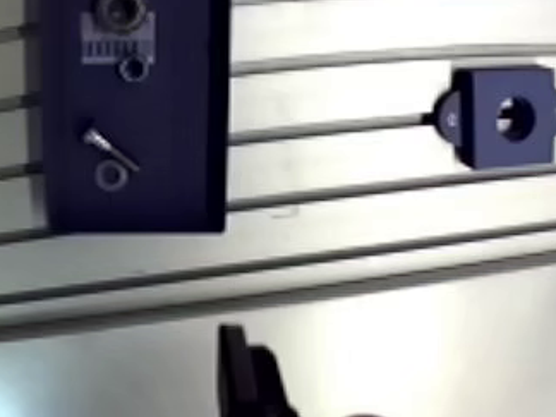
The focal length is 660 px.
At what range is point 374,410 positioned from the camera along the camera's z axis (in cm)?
55.2

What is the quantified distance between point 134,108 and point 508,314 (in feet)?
1.168

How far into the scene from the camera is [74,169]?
0.452 metres

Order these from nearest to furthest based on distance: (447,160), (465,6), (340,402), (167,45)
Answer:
(167,45), (465,6), (447,160), (340,402)

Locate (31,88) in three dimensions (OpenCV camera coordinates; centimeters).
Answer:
(-17.1, -8.7, 43.6)

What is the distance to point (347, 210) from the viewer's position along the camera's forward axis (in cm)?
50.3

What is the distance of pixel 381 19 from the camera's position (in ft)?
1.526

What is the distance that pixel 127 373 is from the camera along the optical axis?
0.499 m

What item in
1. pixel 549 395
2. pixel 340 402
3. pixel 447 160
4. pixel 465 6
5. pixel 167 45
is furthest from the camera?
pixel 549 395

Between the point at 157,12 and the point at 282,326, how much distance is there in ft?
0.835

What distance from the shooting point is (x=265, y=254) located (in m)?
0.502

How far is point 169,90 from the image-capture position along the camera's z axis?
0.449 m

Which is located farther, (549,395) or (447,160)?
(549,395)

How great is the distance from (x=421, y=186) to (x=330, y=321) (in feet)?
0.423

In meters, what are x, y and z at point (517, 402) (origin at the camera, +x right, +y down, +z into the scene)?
(0.234, 0.178, 0.580)

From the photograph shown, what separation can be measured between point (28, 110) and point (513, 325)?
0.437 meters

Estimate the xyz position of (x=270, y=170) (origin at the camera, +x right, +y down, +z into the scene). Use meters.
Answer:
(-0.006, -0.028, 0.484)

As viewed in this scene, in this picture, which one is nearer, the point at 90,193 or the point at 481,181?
the point at 90,193

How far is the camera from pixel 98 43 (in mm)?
430

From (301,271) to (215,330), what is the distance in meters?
0.081

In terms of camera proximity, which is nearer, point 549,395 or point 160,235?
point 160,235

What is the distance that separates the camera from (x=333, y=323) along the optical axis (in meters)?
0.519

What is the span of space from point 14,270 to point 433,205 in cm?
33.0
